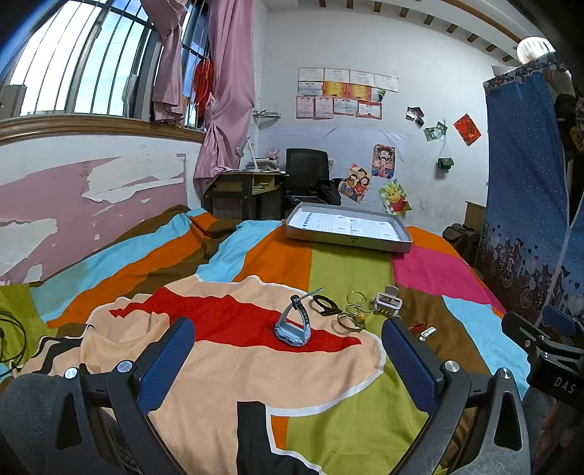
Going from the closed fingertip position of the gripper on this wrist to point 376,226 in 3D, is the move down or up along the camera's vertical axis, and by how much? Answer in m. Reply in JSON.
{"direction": "up", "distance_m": 0.124}

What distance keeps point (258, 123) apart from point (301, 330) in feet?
8.18

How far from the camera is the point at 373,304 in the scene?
0.46 metres

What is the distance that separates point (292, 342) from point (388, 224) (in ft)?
1.88

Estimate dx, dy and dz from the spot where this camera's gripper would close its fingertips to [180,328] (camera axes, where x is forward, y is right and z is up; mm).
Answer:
(-40, -49, 1)

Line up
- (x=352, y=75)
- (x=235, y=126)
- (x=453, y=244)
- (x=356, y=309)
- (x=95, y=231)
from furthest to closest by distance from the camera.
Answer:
(x=352, y=75) > (x=235, y=126) > (x=453, y=244) > (x=95, y=231) > (x=356, y=309)

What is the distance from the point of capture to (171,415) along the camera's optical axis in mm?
179

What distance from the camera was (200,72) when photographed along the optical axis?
108.9 cm

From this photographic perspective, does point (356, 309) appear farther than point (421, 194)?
No

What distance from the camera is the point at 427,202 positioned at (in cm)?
213.8

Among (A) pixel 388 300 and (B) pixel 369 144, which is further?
(B) pixel 369 144

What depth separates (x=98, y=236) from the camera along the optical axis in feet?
2.17

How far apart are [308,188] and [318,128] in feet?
2.62

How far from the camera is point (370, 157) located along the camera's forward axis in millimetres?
2143

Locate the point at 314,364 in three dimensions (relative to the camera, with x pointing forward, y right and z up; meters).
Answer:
(0.295, 0.037, -0.158)

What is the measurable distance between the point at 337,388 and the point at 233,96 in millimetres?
1902

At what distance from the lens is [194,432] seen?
0.17 m

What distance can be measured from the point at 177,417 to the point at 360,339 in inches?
11.91

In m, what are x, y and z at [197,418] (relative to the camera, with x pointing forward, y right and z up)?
(0.188, -0.103, -0.184)

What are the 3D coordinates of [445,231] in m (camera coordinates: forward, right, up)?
(1.438, 1.226, 0.177)

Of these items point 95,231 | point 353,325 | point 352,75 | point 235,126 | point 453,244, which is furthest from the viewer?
point 352,75

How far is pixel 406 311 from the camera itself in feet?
1.42

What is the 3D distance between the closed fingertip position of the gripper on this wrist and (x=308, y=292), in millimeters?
334

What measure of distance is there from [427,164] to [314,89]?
4.911 ft

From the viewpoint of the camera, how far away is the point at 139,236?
32.22 inches

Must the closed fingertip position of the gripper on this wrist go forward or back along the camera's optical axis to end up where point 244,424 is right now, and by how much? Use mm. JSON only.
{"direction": "forward", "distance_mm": 62}

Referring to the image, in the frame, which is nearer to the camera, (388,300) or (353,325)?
(353,325)
